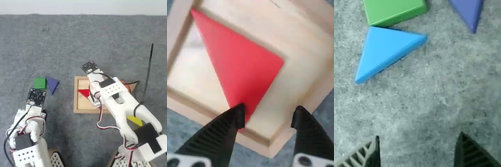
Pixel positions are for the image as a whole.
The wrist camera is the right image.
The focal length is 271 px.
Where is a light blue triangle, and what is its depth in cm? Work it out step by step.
Location: (384, 50)
Endpoints: (370, 26), (393, 63)
Size in pixels = sqrt((393 - 370)**2 + (63 - 26)**2) = 44 px
True size ~ 2.5 cm
Distance from the camera = focal length * true size / size in pixels = 271 * 2.5 / 44 = 15.4 cm
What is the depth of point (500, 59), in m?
0.141
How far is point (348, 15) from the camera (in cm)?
16.6
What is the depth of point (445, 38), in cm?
15.0
